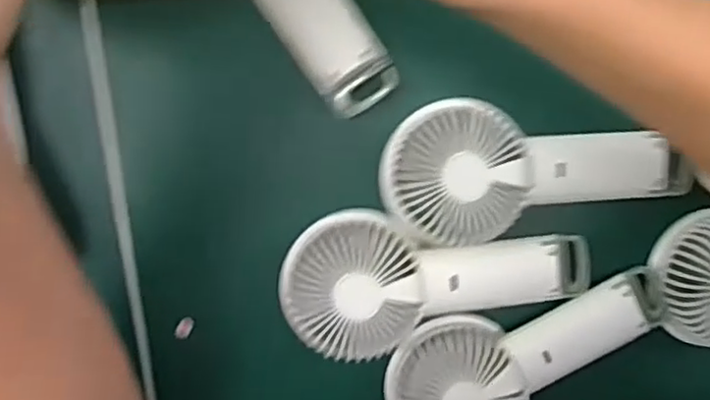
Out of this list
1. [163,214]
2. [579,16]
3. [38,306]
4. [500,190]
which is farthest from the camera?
[163,214]

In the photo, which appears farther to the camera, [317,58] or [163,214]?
[163,214]

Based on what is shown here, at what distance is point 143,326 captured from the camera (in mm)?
432

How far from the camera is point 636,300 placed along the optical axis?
15.46 inches

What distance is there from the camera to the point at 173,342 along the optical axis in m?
0.431

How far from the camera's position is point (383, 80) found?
0.403 metres

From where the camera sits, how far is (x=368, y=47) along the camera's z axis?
393mm

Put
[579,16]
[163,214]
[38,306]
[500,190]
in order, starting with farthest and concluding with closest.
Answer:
1. [163,214]
2. [500,190]
3. [38,306]
4. [579,16]

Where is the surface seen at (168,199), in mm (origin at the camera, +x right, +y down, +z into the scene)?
(-118, 0, 449)

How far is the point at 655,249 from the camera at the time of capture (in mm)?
415

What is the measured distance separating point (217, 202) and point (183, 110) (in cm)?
6.3

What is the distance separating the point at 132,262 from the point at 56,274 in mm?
115

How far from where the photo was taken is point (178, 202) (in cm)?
45.2

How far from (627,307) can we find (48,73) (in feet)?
1.236

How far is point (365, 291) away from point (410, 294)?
2.7 centimetres

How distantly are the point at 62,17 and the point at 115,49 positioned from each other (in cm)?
3.3

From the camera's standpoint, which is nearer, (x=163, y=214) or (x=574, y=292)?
(x=574, y=292)

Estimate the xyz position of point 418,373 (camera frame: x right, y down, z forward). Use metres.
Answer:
(0.039, 0.106, 0.399)

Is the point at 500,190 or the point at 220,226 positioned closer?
the point at 500,190

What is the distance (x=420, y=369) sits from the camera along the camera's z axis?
0.399 m

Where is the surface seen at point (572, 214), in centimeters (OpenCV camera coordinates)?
(13.8, 0.9, 41.3)

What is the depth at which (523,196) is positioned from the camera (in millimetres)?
386

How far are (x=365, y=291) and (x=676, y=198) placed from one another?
203 mm
